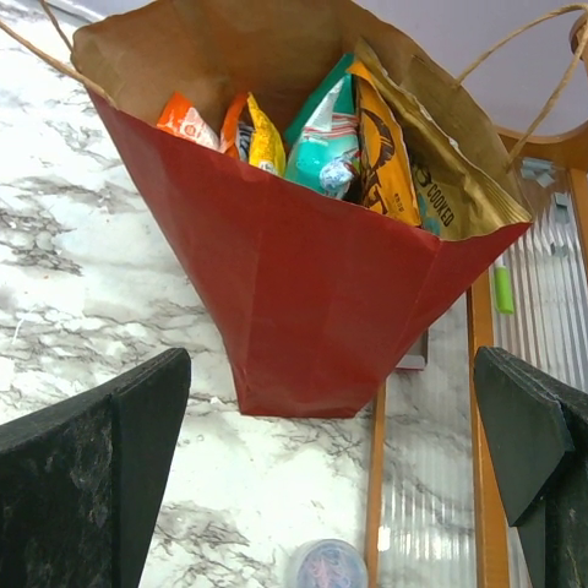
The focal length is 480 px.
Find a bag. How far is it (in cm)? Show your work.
Location: (317, 287)
Edges: (153, 213), (413, 42)
Size in pixels = √((413 - 153)² + (213 - 42)²) = 311 px
Physical size ≈ 23.1 cm
Distance = focal length · physical size / size in pixels = 480 · 23.1 / 311 = 35.7 cm
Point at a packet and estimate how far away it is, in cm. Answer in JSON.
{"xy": [388, 190], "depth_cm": 32.9}
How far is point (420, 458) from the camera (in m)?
0.485
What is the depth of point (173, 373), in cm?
13.2
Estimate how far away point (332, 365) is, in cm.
38.8
